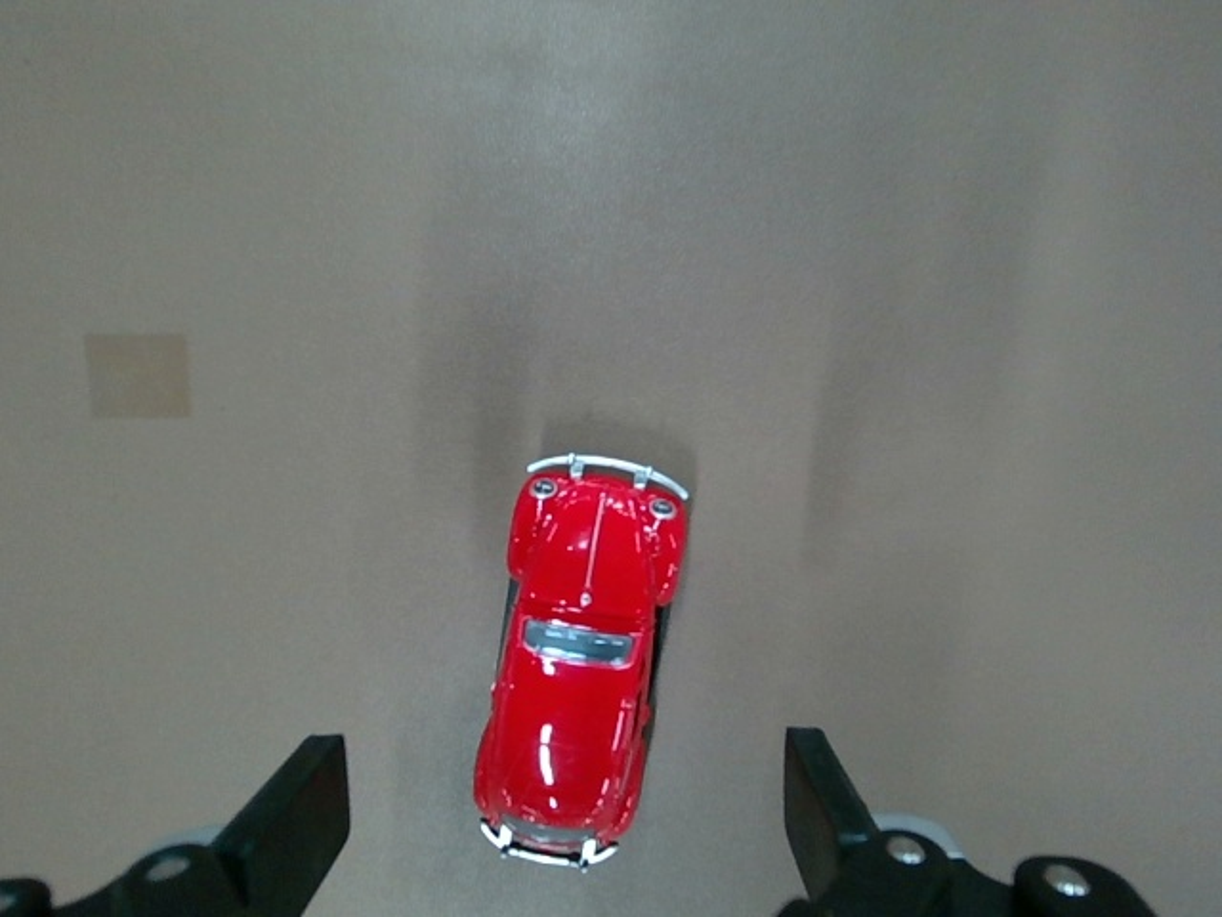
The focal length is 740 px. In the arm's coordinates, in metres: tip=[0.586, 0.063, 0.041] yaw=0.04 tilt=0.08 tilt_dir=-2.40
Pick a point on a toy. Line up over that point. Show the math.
Toy: at (579, 660)
Going straight down, the gripper lands at: (577, 718)
Gap right in the picture ≈ 0.001 m
Gap up in the picture ≈ 0.015 m
Picture right, in the arm's axes = (cos(yaw), sin(yaw)) = (cos(0.04), sin(0.04)) = (0.999, 0.040)
Picture up, in the arm's axes = (-sin(yaw), cos(yaw)) = (-0.040, 0.999)
Move = gap right × picture right + gap up × picture up = 0.001 × (0.999, 0.040) + 0.015 × (-0.040, 0.999) = (0.000, 0.015) m
New position = tip + move = (0.586, 0.063) + (0.000, 0.015) = (0.586, 0.078) m
Length of the move = √(0.000² + 0.015²) = 0.015 m
Lined up already (within 0.02 m)? 0.015 < 0.02, so yes
